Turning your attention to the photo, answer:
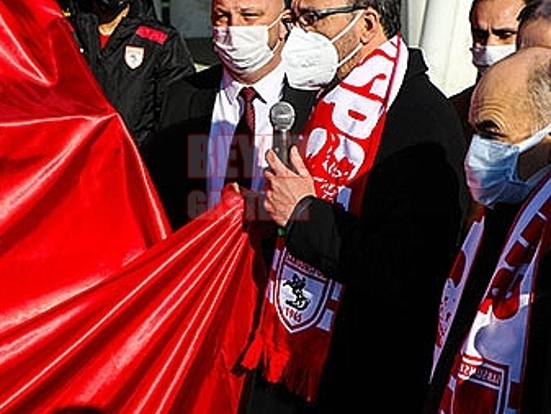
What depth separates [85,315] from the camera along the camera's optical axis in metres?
3.72

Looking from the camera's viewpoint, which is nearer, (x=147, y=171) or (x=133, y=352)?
(x=133, y=352)

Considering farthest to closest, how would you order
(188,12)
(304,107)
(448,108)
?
(188,12), (304,107), (448,108)

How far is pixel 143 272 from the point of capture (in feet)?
12.3

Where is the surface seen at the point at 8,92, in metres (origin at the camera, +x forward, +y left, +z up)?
(3.98, 0.72, 0.31)

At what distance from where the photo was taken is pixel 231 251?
3812 millimetres

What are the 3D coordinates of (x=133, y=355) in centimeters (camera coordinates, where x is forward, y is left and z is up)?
(370, 35, -37)

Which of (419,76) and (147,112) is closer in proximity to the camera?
(419,76)

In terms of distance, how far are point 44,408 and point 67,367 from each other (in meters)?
0.11

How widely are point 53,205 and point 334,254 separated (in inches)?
36.6

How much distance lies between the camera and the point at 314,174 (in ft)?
11.9

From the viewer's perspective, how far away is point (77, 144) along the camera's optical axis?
394 cm

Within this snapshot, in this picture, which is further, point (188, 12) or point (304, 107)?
point (188, 12)

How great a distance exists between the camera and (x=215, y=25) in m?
4.57

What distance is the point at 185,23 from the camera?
2042 cm

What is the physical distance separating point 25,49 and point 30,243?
562 mm

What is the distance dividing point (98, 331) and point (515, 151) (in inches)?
54.3

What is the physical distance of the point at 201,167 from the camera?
15.1 ft

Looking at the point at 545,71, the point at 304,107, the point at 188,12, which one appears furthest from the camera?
the point at 188,12

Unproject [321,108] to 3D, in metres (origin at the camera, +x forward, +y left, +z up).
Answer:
(3.68, -0.11, 0.24)

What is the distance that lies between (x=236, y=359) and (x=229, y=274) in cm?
23

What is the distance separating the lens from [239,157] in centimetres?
448

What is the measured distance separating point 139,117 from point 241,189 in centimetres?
190
